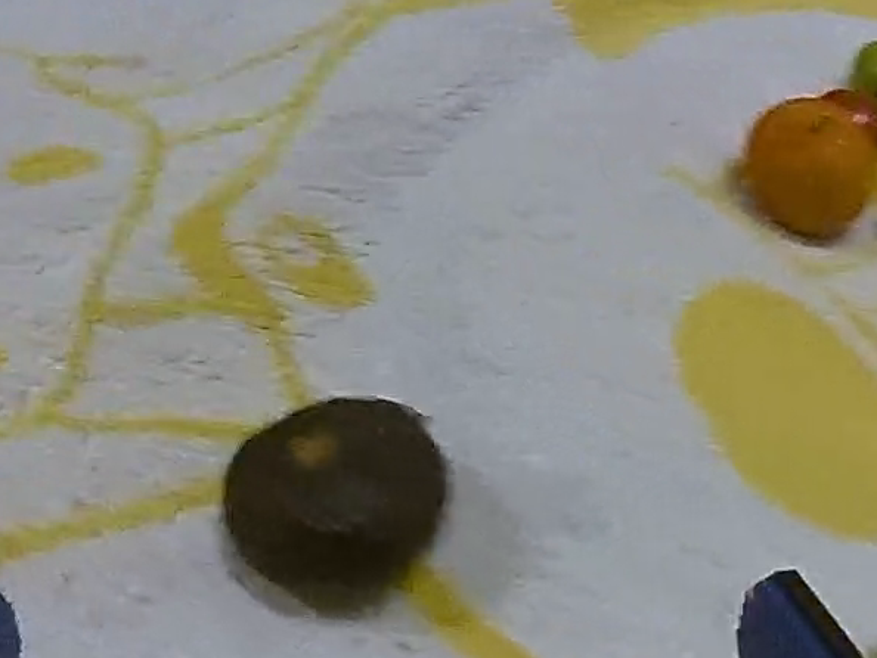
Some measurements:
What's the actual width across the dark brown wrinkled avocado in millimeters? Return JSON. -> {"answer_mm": 38}
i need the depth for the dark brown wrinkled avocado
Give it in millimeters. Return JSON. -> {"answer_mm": 146}
